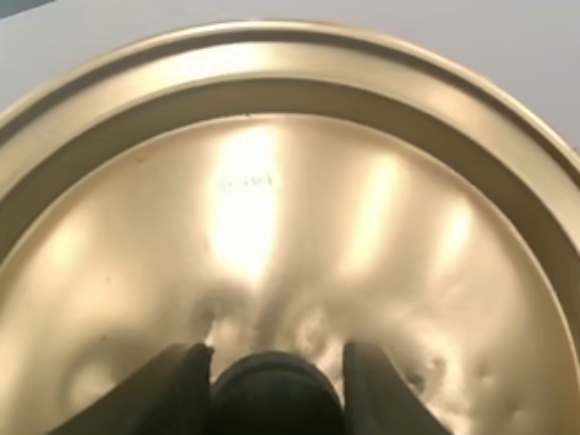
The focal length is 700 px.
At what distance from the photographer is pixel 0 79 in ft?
1.63

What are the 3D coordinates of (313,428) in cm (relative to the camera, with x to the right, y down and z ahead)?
(0.4, 3.6, 12.0)

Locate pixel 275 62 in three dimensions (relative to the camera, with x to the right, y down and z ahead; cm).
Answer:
(-0.3, -3.4, 15.3)

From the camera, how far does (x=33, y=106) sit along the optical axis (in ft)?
0.50

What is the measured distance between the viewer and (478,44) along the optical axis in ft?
1.60

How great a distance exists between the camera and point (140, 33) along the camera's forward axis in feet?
1.61

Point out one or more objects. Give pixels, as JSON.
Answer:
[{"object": "gold lid", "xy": [252, 290]}]

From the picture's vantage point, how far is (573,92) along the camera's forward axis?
1.621ft

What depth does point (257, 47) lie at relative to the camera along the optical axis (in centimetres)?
15.4

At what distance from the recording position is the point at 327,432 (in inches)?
4.71

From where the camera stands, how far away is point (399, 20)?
48.7 centimetres
